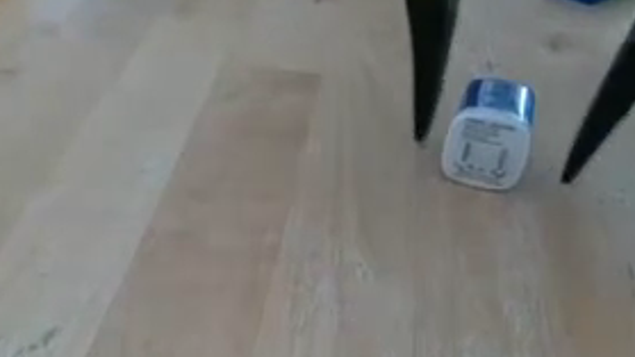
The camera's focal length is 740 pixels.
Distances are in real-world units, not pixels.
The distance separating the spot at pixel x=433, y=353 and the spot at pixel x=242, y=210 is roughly 90 millimeters.
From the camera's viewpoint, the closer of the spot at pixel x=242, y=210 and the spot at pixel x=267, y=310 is the spot at pixel x=267, y=310.
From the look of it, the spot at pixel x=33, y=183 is 273 millimeters from the camera.
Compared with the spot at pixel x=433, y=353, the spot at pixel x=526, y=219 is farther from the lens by 61 millimeters.
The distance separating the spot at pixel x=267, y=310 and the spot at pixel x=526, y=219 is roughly 108 millimeters.
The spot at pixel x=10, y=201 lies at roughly 262 millimeters from the camera.
